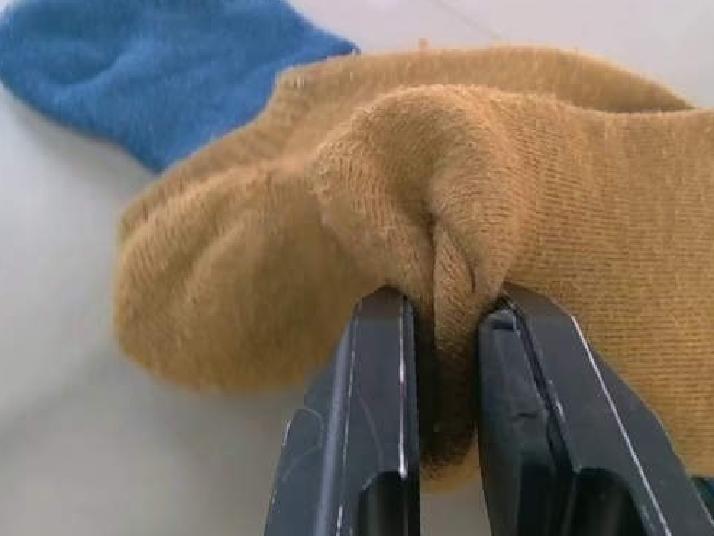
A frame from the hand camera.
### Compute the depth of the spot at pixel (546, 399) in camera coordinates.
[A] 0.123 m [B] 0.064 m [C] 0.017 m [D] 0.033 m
[B]

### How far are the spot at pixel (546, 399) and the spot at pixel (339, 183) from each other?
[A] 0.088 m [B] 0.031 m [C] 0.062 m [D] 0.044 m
[D]

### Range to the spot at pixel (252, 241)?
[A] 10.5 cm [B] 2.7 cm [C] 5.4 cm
[A]

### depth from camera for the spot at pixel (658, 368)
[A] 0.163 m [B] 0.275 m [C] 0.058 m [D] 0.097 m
[D]

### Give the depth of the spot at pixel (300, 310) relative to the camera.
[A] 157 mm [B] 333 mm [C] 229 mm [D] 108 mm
[D]

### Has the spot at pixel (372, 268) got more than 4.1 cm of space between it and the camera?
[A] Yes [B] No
[A]

